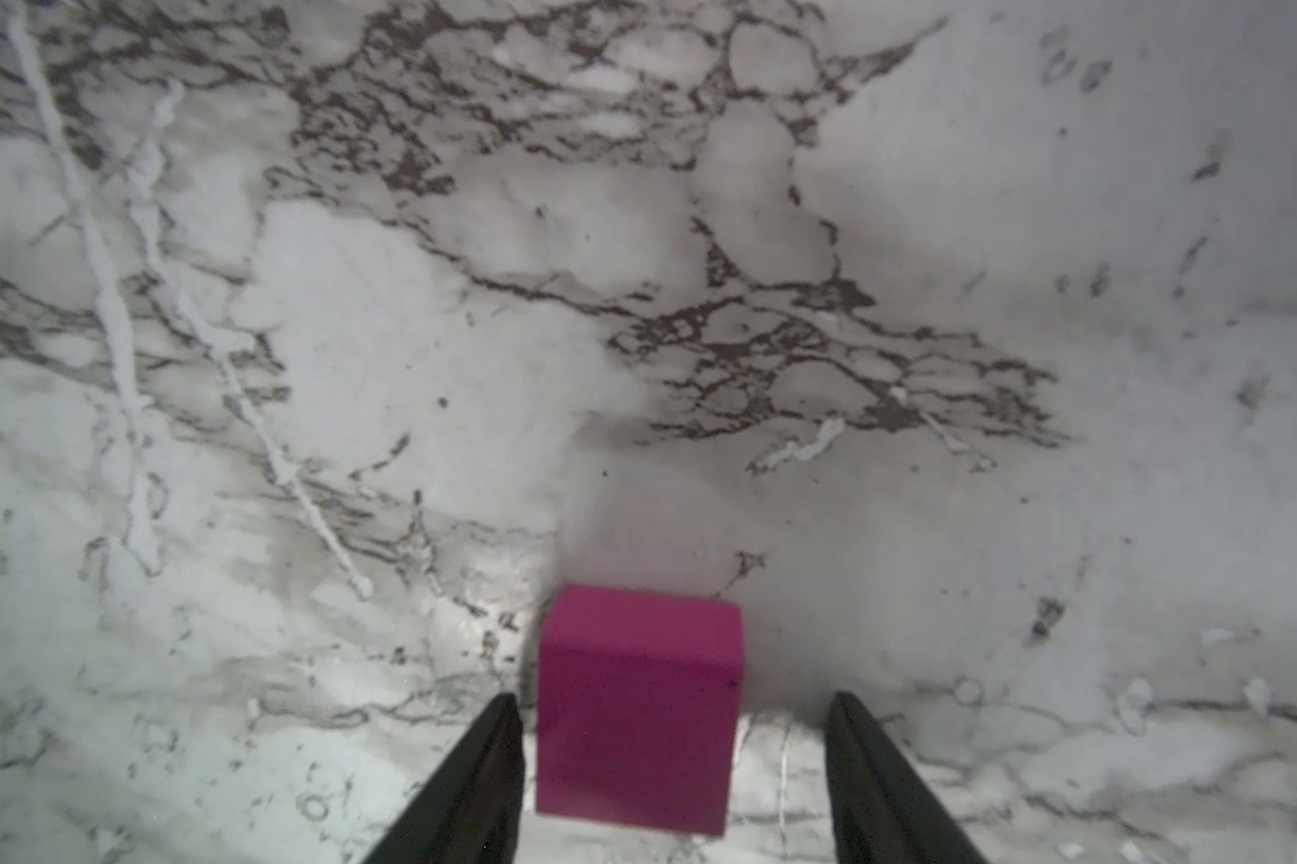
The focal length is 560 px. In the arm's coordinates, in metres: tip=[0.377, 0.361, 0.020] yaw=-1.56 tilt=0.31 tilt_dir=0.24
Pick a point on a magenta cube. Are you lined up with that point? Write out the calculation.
Magenta cube: pixel (640, 710)
Going straight down, the gripper lands at: (670, 729)
Error right in the picture ≈ -0.004 m
Error up in the picture ≈ 0.010 m
Picture right, in the arm's axes = (cos(yaw), sin(yaw)) = (cos(-1.56), sin(-1.56)) = (0.011, -1.000)
Picture up, in the arm's axes = (-sin(yaw), cos(yaw)) = (1.000, 0.011)
Move = error right · picture right + error up · picture up = -0.004 · (0.011, -1.000) + 0.010 · (1.000, 0.011) = (0.010, 0.004) m
New position = tip + move = (0.377, 0.361) + (0.010, 0.004) = (0.387, 0.365) m
Length of the move = √(0.010² + 0.004²) = 0.011 m
Lined up (within 0.02 m)? 0.011 < 0.02, so yes
